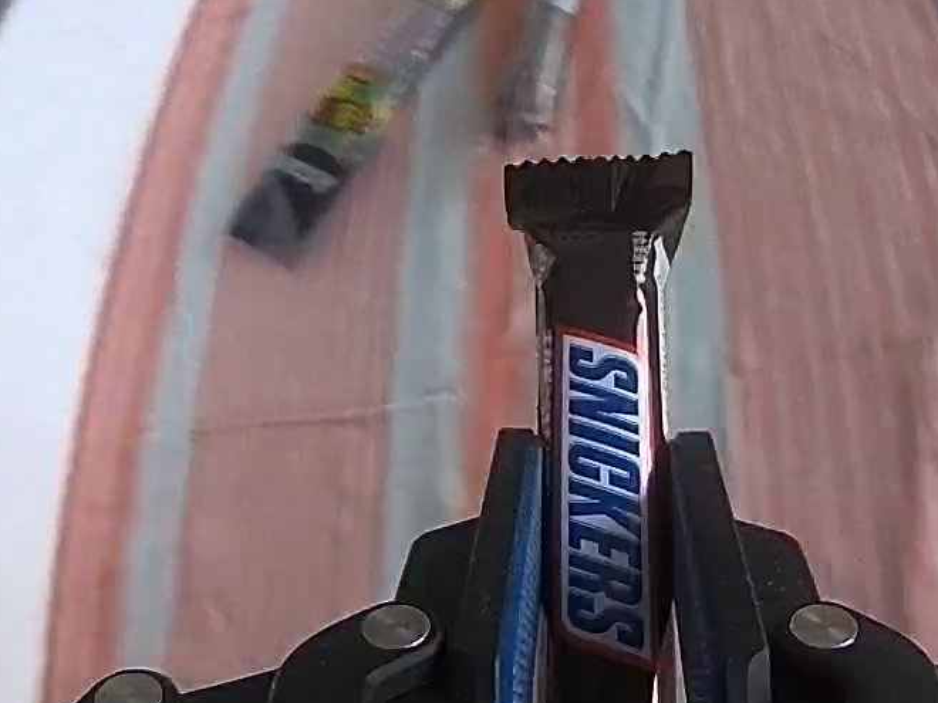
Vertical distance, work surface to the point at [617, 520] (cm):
10.4
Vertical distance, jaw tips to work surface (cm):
9.1
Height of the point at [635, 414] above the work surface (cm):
10.2
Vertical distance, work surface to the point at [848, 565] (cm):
0.0
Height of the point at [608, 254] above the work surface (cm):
10.1
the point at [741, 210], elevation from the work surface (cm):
0.0
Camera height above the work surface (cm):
21.2
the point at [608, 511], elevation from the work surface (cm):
10.4
